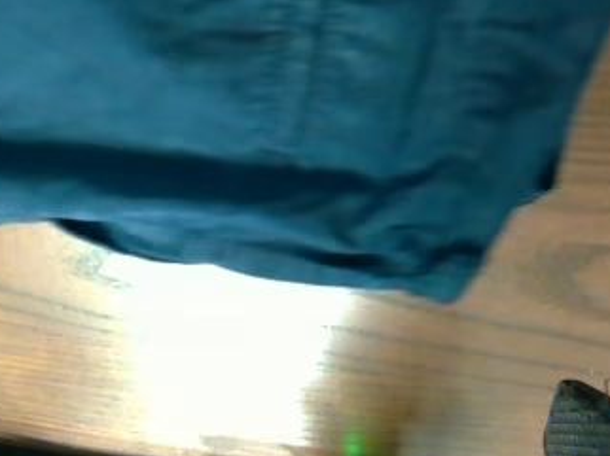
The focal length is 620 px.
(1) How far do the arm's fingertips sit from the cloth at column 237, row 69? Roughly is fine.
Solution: 19 centimeters
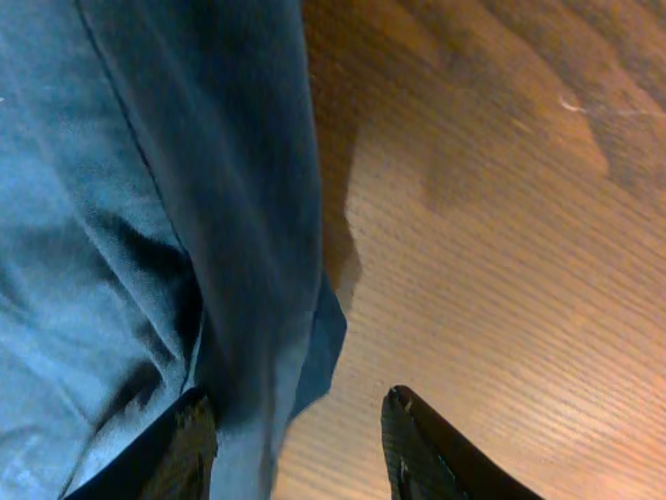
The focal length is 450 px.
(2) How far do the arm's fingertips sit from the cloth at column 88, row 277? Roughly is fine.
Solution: 8 centimeters
